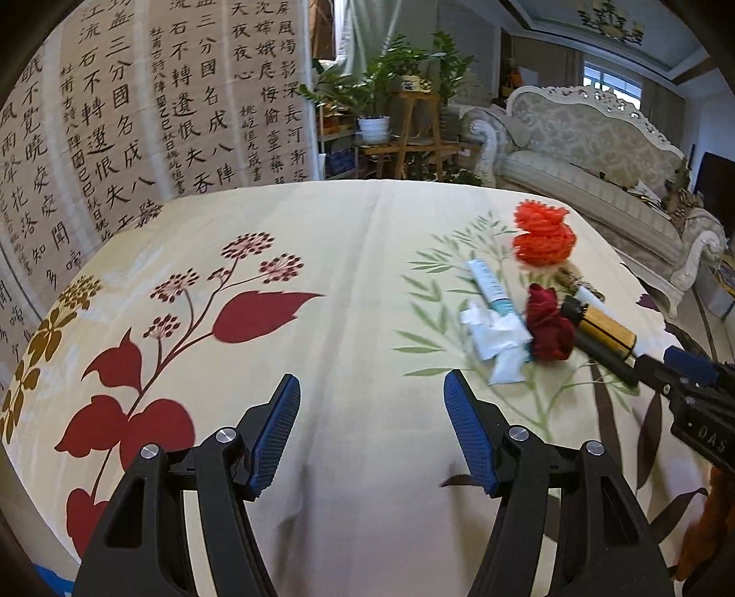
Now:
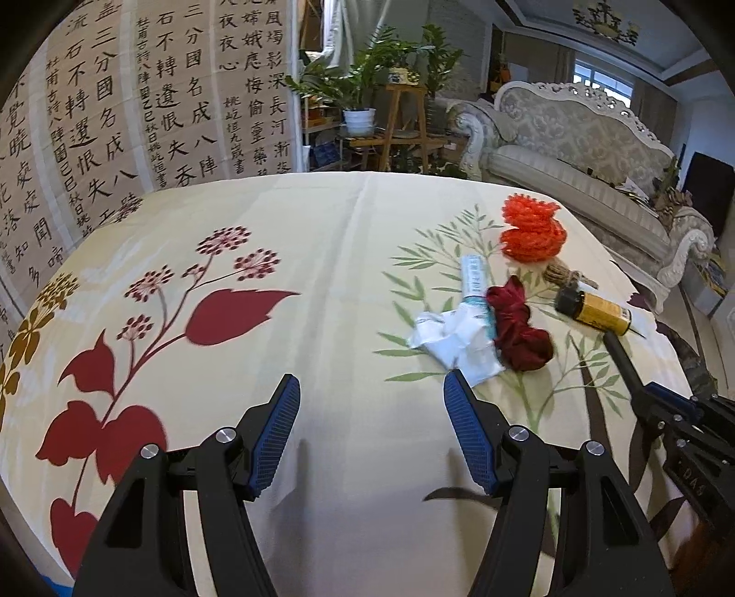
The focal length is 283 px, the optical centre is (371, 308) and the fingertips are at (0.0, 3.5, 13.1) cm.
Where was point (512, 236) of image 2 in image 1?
[524, 240]
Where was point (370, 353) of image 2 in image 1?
[389, 350]
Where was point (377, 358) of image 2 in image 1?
[397, 354]
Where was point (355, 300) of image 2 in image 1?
[375, 301]
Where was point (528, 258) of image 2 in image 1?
[539, 261]
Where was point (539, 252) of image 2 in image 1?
[550, 255]
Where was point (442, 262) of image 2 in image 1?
[458, 266]
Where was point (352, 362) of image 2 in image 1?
[372, 359]
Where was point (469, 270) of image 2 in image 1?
[482, 273]
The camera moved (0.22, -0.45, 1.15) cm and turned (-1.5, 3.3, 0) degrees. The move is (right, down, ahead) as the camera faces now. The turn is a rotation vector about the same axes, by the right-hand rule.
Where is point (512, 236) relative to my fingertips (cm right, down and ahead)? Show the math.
Match in image 1: (524, 240)
Lens distortion: too large to triangulate
Depth ≈ 21.8 cm
Right of the camera ≈ 12.3 cm
Down from the camera ≈ -6.3 cm
From the fingertips = (right, down, depth) - fingertips = (12.3, -6.3, 21.8) - (0.0, 3.5, 13.1) = (12.3, -9.8, 8.7) cm
Between the fingers? no
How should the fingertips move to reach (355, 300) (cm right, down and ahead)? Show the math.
Match in image 1: (375, 301)
Lens distortion: small
With the camera's turn undone = (375, 301) rotated by (1.5, -3.3, 0) degrees = (359, 294)
Parallax in y = 294 - 300 = -6 px, too small to triangulate
Depth ≈ 19.2 cm
Right of the camera = (x - centre x) * depth / focal length = (355 - 371) * 19.2 / 283 = -1.1 cm
Down from the camera = (y - centre y) * depth / focal length = (300 - 308) * 19.2 / 283 = -0.5 cm
From the fingertips = (right, down, depth) - fingertips = (-1.1, -0.5, 19.2) - (0.0, 3.5, 13.1) = (-1.1, -4.0, 6.1) cm
Between the fingers? no
